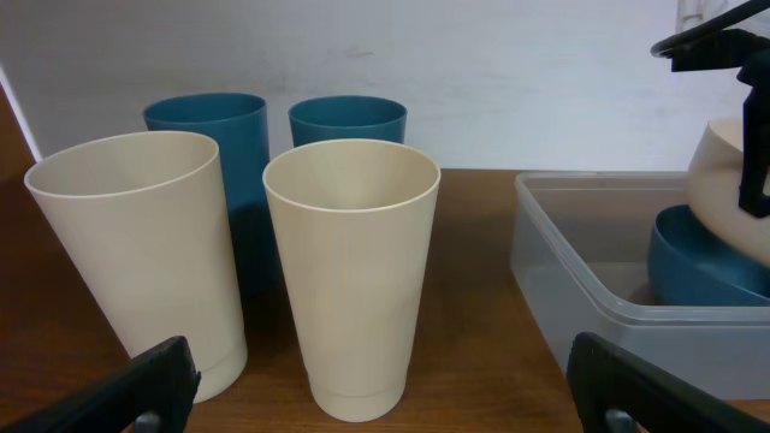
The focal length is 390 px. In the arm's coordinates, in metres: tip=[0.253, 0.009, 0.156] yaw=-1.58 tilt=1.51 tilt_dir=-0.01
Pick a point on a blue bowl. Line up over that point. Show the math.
Blue bowl: pixel (702, 272)
Going straight down, the gripper lands: below the picture
Gap right in the picture ≈ 0.237 m
Gap up in the picture ≈ 0.163 m
Picture right, in the arm's axes = (cos(yaw), sin(yaw)) = (cos(-1.58), sin(-1.58)) = (-0.009, -1.000)
Picture up, in the arm's axes = (-sin(yaw), cos(yaw)) = (1.000, -0.009)
Move = gap right · picture right + gap up · picture up = 0.237 · (-0.009, -1.000) + 0.163 · (1.000, -0.009) = (0.161, -0.238) m
New position = tip + move = (0.253, 0.009) + (0.161, -0.238) = (0.414, -0.229) m
Distance to move = √(0.161² + (-0.238)²) = 0.287 m
Lined up already (within 0.02 m)? 0.287 ≥ 0.02, so no
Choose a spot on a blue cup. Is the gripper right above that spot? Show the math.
Blue cup: pixel (327, 112)
Going straight down, the gripper lands: below the picture
Gap right in the picture ≈ -0.048 m
Gap up in the picture ≈ 0.262 m
Picture right, in the arm's axes = (cos(yaw), sin(yaw)) = (cos(-1.58), sin(-1.58)) = (-0.009, -1.000)
Picture up, in the arm's axes = (-sin(yaw), cos(yaw)) = (1.000, -0.009)
Move = gap right · picture right + gap up · picture up = -0.048 · (-0.009, -1.000) + 0.262 · (1.000, -0.009) = (0.262, 0.046) m
New position = tip + move = (0.253, 0.009) + (0.262, 0.046) = (0.515, 0.055) m
Distance to move = √(0.262² + 0.046²) = 0.266 m
Lined up (within 0.02 m)? 0.266 ≥ 0.02, so no
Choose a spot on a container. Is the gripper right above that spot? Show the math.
Container: pixel (586, 211)
Going straight down, the gripper lands: below the picture
Gap right in the picture ≈ 0.201 m
Gap up in the picture ≈ 0.273 m
Picture right, in the arm's axes = (cos(yaw), sin(yaw)) = (cos(-1.58), sin(-1.58)) = (-0.009, -1.000)
Picture up, in the arm's axes = (-sin(yaw), cos(yaw)) = (1.000, -0.009)
Move = gap right · picture right + gap up · picture up = 0.201 · (-0.009, -1.000) + 0.273 · (1.000, -0.009) = (0.271, -0.203) m
New position = tip + move = (0.253, 0.009) + (0.271, -0.203) = (0.524, -0.194) m
Distance to move = √(0.271² + (-0.203)²) = 0.339 m
Lined up (within 0.02 m)? 0.339 ≥ 0.02, so no
